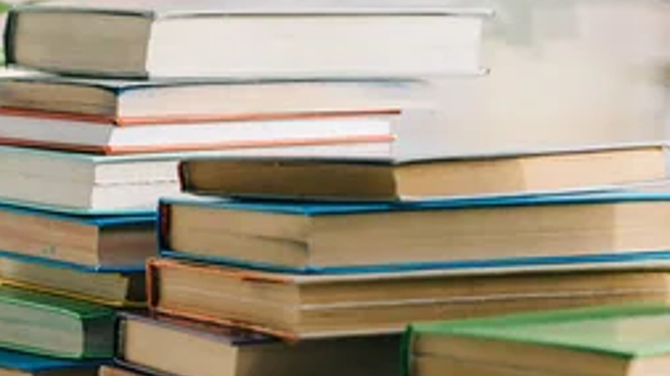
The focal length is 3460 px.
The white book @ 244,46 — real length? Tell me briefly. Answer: Taking its longest dimension, the white book @ 244,46 measures about 0.22 m.
